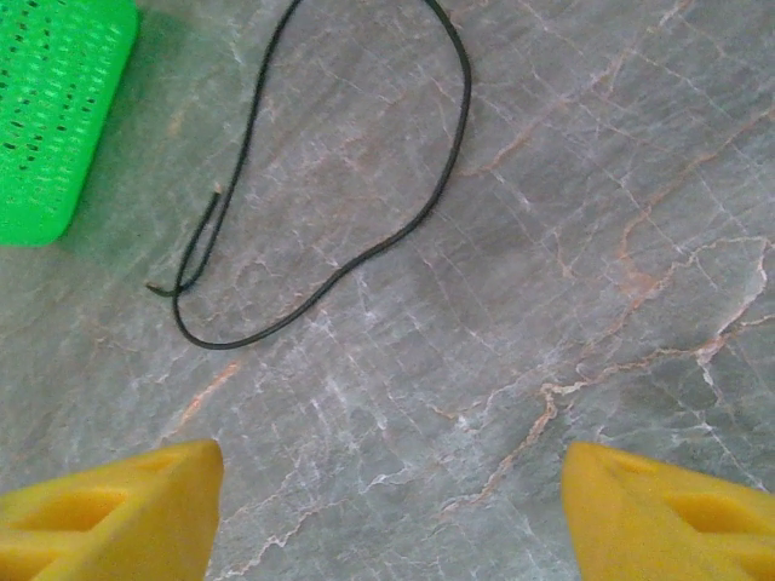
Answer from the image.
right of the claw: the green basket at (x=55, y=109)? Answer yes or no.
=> No
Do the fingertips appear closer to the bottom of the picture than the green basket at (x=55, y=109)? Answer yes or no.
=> Yes
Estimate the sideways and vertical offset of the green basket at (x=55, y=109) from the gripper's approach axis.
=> 22.0 centimetres left and 4.3 centimetres up
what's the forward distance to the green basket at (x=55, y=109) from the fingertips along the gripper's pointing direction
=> 25.5 centimetres
